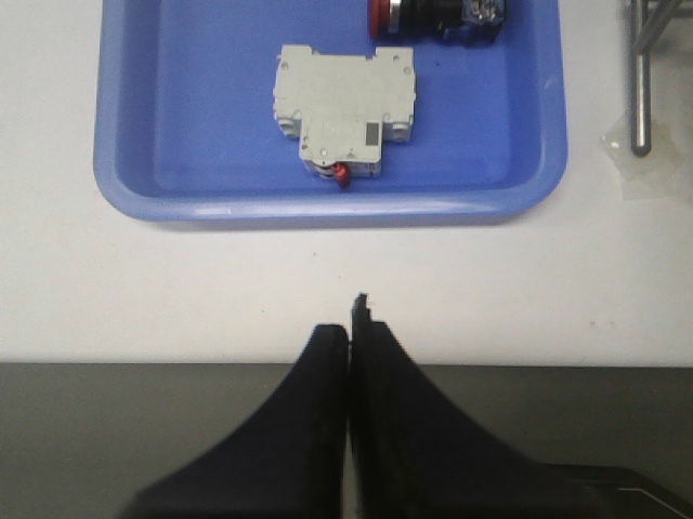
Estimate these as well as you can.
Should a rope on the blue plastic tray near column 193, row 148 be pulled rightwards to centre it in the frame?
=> yes
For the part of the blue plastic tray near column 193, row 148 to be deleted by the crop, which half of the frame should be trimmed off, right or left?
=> left
